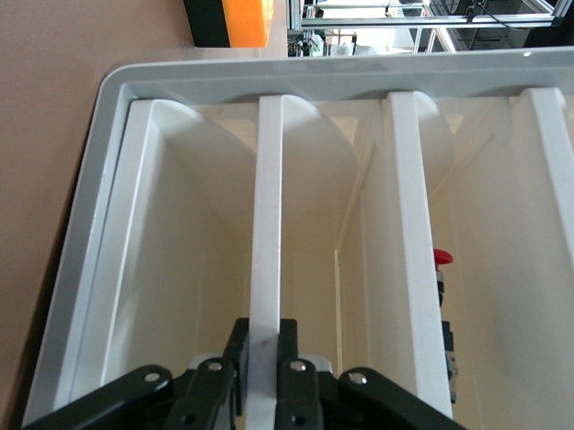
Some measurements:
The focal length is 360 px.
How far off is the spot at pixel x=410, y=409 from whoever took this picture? 9.5 cm.
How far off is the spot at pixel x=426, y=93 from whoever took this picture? 18.6 cm.
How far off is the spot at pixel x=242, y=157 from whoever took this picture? 23.4 cm.
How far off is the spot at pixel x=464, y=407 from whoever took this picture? 21.0 cm.
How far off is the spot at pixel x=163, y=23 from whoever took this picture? 25.3 cm.
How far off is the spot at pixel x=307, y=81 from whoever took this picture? 18.0 cm.
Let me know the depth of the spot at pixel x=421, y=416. 9.2 cm.
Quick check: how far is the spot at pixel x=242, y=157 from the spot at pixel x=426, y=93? 11.6 cm.
